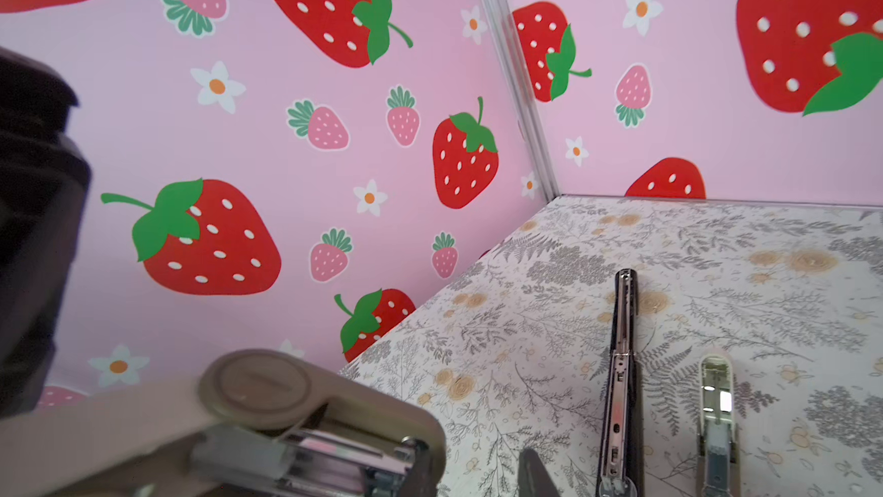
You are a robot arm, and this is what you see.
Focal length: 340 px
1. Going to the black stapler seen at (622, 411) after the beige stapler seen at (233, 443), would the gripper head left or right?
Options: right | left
right
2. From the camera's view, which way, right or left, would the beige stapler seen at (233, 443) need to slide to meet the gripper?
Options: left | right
right
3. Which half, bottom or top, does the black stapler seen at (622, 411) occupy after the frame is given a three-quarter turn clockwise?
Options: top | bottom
top
